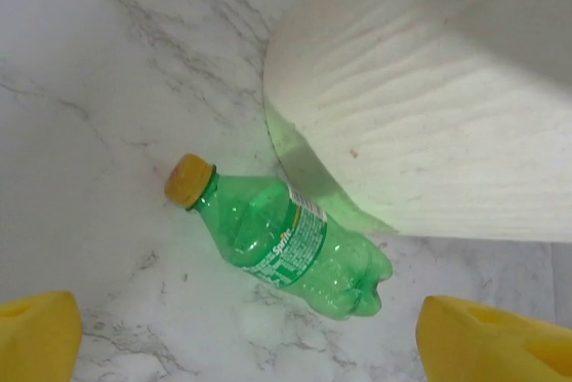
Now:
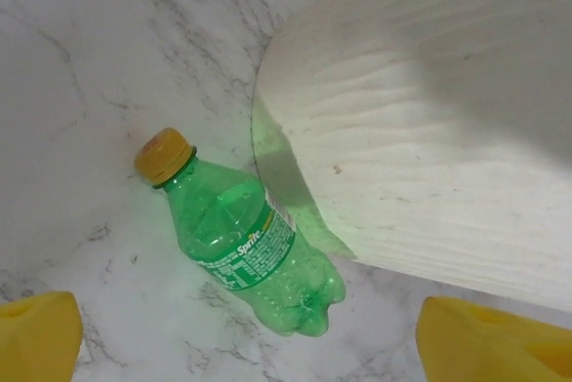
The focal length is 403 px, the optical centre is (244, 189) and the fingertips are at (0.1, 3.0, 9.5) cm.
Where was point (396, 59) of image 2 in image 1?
[383, 36]
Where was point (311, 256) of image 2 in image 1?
[348, 240]
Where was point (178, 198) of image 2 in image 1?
[211, 214]
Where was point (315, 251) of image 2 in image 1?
[352, 234]
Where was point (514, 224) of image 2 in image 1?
[533, 172]
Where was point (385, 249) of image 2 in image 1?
[421, 218]
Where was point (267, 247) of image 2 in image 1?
[300, 243]
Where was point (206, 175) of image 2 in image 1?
[230, 188]
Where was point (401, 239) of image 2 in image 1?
[431, 207]
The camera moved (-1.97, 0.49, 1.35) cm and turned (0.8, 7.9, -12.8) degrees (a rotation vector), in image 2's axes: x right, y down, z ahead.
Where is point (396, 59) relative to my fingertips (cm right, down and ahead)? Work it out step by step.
Match in image 1: (383, 36)
Lens distortion: small
With the camera's turn undone = (383, 36) rotated by (-0.8, -7.9, 12.8) degrees = (351, 75)
Shift in x = 351 − 396 = -45 px
Pixels from centre = 351 − 244 = 107 px
Depth = (focal length × move right − pixels from centre × move ahead) ÷ shift = (403 × (-1.97) − 107 × 1.35) ÷ (-45) = (-793.91 − 144.45) ÷ (-45) = -938.36 ÷ (-45) = 20.9 cm
Right of the camera = (x − centre x) × depth ÷ focal length = (396 − 244) × 20.9 ÷ 403 = 7.9 cm
Down from the camera = (y − centre y) × depth ÷ focal length = (59 − 189) × 20.9 ÷ 403 = -6.7 cm
Offset = (right, down, depth) − fingertips = (7.9, -6.7, 20.9) − (0.1, 3.0, 9.5) = (7.8, -9.7, 11.4) cm
Would the fingertips close on that exact spot? no
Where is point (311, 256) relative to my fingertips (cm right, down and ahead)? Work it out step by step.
Match in image 1: (348, 240)
Lens distortion: small
With the camera's turn undone = (348, 240) rotated by (-0.8, -7.9, 12.8) degrees = (277, 260)
Shift in x = 277 − 311 = -34 px
Pixels from centre = 277 − 244 = 33 px
Depth = (focal length × move right − pixels from centre × move ahead) ÷ shift = (403 × (-1.97) − 33 × 1.35) ÷ (-34) = (-793.91 − 44.55) ÷ (-34) = -838.46 ÷ (-34) = 24.7 cm
Right of the camera = (x − centre x) × depth ÷ focal length = (311 − 244) × 24.7 ÷ 403 = 4.1 cm
Down from the camera = (y − centre y) × depth ÷ focal length = (256 − 189) × 24.7 ÷ 403 = 4.1 cm
Offset = (right, down, depth) − fingertips = (4.1, 4.1, 24.7) − (0.1, 3.0, 9.5) = (4.0, 1.1, 15.2) cm
Would the fingertips close on that exact spot? no
